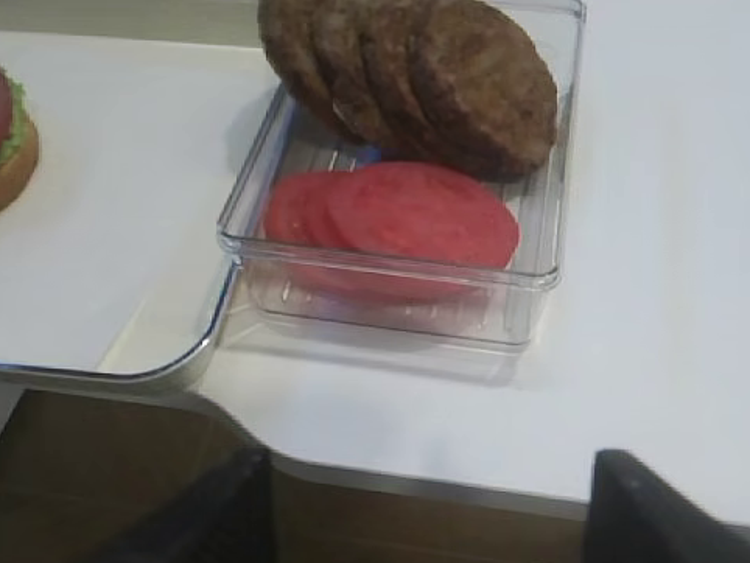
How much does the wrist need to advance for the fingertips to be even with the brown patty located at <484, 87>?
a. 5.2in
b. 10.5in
b.

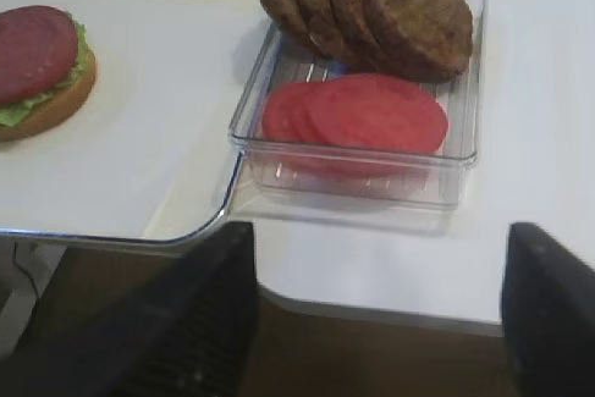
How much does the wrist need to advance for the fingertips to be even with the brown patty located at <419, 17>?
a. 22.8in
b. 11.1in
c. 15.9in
b.

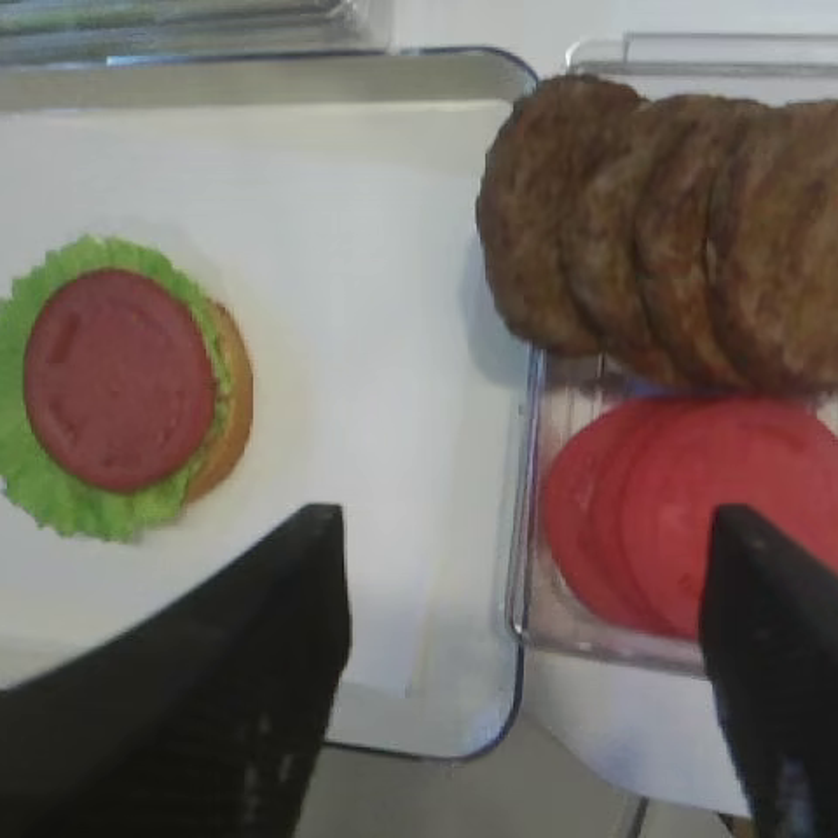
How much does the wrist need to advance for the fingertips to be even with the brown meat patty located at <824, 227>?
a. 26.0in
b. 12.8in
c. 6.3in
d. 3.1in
c.

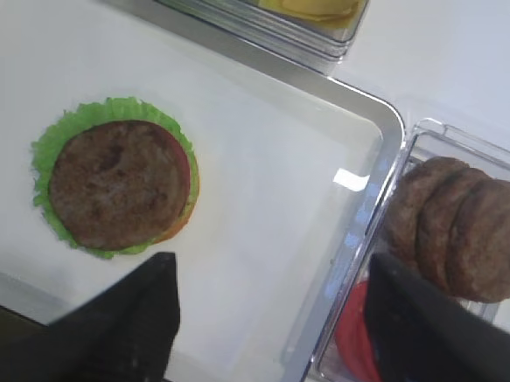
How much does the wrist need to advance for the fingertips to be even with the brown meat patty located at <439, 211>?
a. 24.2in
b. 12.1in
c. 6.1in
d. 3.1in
c.

